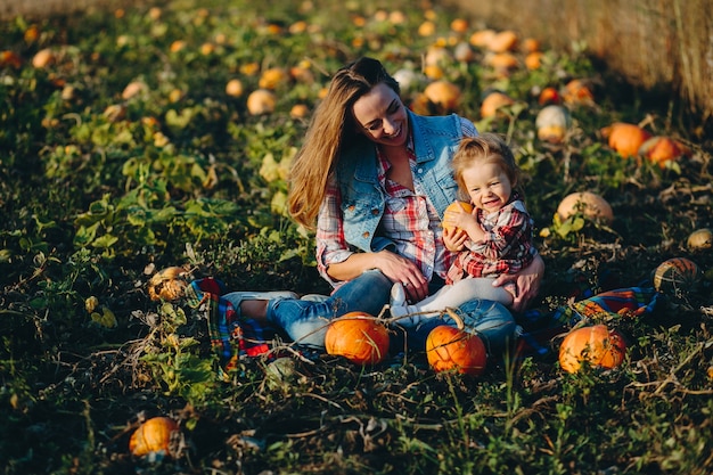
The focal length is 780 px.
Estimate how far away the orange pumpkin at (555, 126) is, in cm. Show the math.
Endpoints: (553, 104), (553, 142)
True size ~ 28.7 cm
Size in pixels = 142 - 104 = 38 px
Distance from the camera = focal length * true size / size in pixels = 780 * 28.7 / 38 = 589.1 cm
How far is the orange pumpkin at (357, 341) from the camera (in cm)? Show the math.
Endpoints: (324, 338), (389, 338)
True size ~ 29.3 cm
Size in pixels = 389 - 324 = 65 px
Distance from the camera = focal length * true size / size in pixels = 780 * 29.3 / 65 = 351.6 cm
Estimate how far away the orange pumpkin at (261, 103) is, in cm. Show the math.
Endpoints: (246, 102), (275, 102)
True size ~ 25.2 cm
Size in pixels = 275 - 246 = 29 px
Distance from the camera = focal length * true size / size in pixels = 780 * 25.2 / 29 = 677.8 cm
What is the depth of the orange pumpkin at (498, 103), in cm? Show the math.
Endpoints: (481, 116), (509, 97)
True size ~ 27.4 cm
Size in pixels = sqrt((509 - 481)**2 + (116 - 97)**2) = 34 px
Distance from the camera = focal length * true size / size in pixels = 780 * 27.4 / 34 = 628.6 cm
